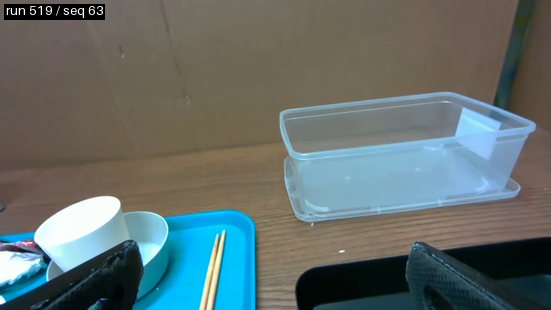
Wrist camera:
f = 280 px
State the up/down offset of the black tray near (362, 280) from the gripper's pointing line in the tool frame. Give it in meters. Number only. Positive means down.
0.148

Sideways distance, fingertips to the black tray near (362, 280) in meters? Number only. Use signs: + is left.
-0.084

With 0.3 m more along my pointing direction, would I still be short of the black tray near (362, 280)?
No

